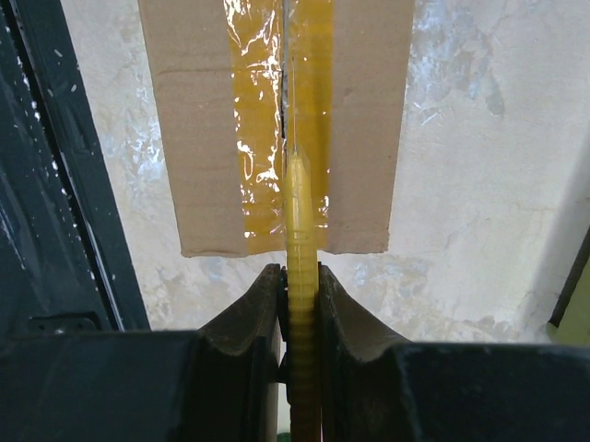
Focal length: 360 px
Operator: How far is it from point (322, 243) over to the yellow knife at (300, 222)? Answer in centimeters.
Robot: Around 7.6 centimeters
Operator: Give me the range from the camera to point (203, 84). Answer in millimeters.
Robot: Around 154 millimeters
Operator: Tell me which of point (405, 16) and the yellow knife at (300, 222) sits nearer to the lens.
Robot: The yellow knife at (300, 222)
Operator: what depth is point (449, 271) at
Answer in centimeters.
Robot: Around 37.0 centimeters
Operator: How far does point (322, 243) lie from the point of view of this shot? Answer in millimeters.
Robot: Around 189 millimeters
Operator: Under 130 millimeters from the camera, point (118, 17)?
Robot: No
